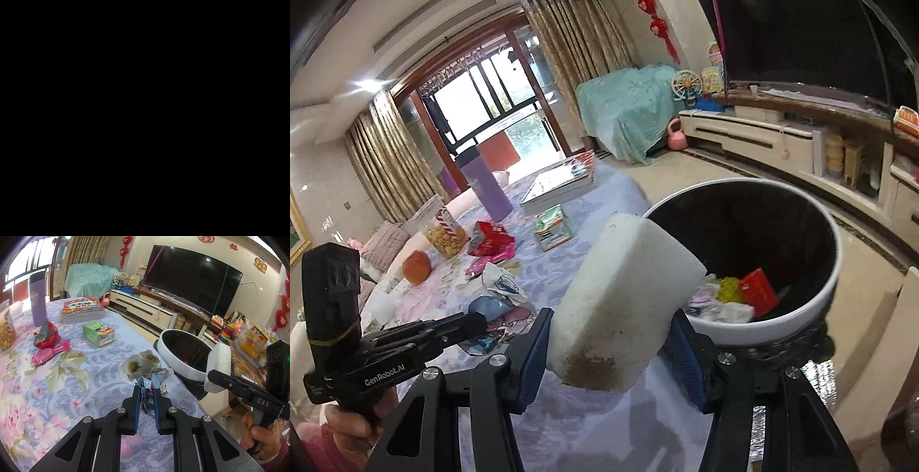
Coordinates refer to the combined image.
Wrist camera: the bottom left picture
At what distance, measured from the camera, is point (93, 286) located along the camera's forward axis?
4.154ft

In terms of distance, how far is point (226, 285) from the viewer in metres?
0.77

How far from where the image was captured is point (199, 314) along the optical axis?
1074 mm

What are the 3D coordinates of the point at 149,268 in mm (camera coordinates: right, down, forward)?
(51, -1146, 1083)

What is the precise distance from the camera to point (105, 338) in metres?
0.25

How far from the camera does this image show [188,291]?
1.09 meters

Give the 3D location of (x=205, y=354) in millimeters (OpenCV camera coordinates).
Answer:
(197, -17, 337)

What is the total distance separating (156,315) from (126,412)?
51.60 inches

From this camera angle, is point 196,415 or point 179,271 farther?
point 179,271

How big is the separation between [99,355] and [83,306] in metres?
0.26

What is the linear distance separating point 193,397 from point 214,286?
126.8 centimetres

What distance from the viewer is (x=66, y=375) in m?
0.17

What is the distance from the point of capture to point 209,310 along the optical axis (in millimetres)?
1066

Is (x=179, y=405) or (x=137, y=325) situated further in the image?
(x=137, y=325)

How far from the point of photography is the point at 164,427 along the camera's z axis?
0.07 meters

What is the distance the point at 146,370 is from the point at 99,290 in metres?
1.76

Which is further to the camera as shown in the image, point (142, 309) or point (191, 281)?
point (142, 309)
